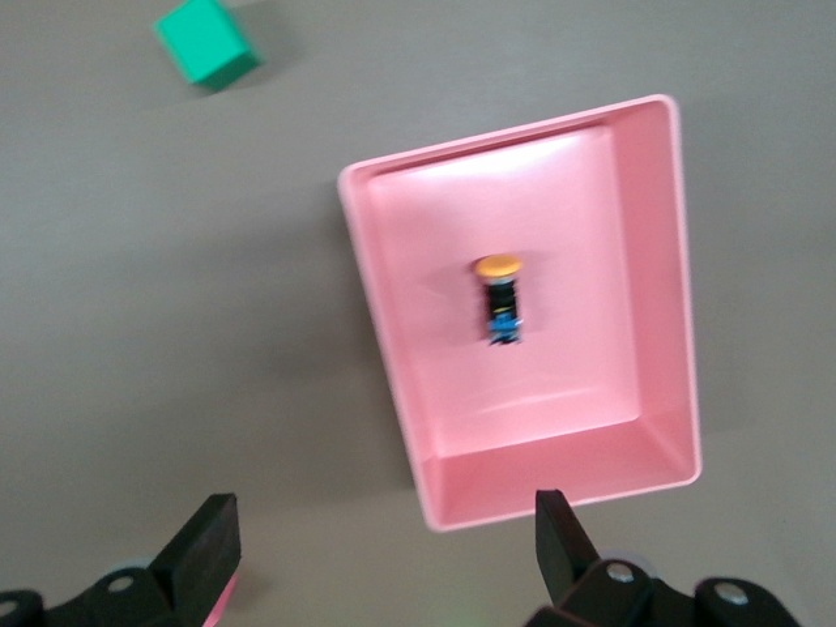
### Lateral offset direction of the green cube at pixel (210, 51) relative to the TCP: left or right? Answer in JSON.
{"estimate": "left"}

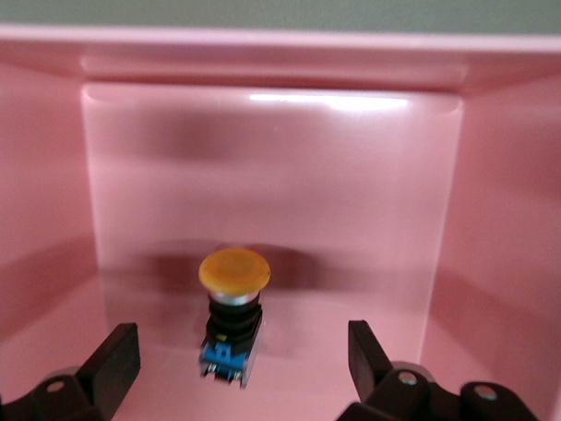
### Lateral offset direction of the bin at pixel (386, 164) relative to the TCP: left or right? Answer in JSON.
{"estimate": "right"}

